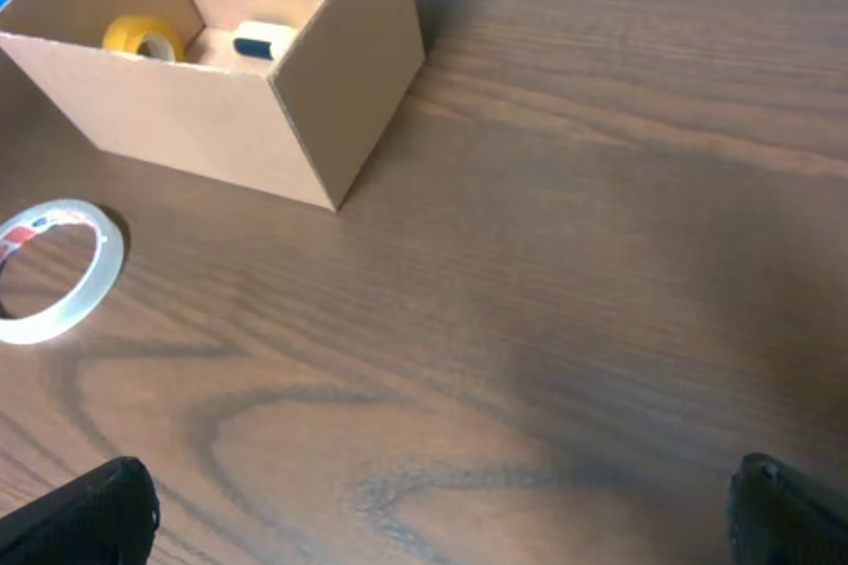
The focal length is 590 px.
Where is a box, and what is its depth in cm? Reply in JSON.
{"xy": [267, 125], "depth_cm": 28.9}
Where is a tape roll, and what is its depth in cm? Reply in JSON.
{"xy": [40, 326], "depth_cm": 32.6}
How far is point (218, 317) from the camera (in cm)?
31.8
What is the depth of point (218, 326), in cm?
31.5
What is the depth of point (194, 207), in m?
0.359
